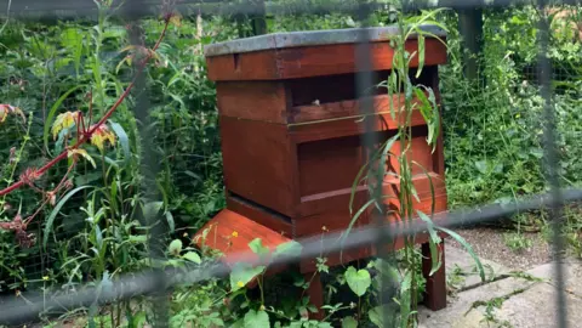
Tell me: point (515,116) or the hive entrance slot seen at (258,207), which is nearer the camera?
the hive entrance slot seen at (258,207)
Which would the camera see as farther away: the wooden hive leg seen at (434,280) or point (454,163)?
point (454,163)
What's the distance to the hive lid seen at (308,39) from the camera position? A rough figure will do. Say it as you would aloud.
seven feet
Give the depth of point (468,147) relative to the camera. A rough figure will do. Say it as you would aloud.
twelve feet
